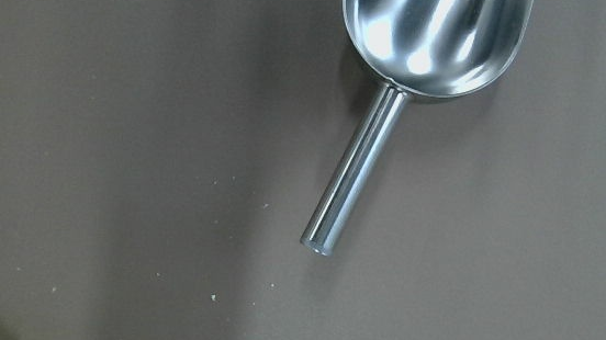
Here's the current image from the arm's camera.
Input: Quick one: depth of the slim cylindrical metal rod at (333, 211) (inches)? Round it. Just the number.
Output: 10
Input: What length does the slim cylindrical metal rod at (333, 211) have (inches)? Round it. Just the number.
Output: 4
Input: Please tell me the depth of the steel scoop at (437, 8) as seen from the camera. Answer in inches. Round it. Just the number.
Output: 11
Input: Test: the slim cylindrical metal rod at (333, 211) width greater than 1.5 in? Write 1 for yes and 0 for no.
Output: 0
